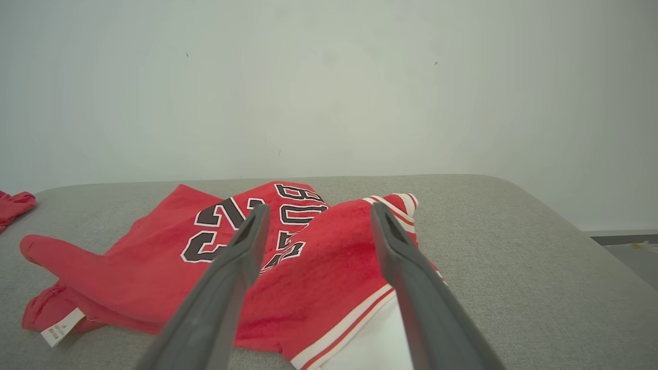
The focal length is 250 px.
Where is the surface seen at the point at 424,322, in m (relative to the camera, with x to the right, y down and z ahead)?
(0.025, 0.031, 0.065)

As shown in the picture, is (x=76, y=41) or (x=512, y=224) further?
(x=76, y=41)

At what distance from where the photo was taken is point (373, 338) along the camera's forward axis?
8.27 inches

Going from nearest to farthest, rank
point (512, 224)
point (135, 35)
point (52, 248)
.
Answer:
1. point (52, 248)
2. point (512, 224)
3. point (135, 35)

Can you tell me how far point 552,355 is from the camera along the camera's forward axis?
0.193 m

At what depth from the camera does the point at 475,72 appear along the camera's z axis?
0.568 metres

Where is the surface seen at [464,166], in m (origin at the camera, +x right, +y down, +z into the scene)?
(0.362, -0.103, 0.672)

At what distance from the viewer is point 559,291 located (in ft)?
0.805

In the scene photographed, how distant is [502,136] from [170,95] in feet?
2.753

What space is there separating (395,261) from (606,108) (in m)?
0.874

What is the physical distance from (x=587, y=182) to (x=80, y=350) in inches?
42.32

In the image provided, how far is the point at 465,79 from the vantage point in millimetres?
576

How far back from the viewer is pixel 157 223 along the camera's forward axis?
32.0 centimetres

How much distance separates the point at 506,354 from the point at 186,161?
767 mm

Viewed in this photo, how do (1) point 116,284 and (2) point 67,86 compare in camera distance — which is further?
(2) point 67,86

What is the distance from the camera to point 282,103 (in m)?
0.612

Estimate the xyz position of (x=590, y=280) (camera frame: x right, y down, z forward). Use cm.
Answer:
(28.0, 8.1, 25.7)

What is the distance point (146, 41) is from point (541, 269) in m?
0.842

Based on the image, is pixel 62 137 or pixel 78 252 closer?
pixel 78 252

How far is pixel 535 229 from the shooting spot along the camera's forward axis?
0.337 metres

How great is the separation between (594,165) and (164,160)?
3.876ft

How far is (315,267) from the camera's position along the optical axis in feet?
0.746

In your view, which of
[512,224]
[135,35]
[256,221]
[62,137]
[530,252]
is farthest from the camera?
[62,137]
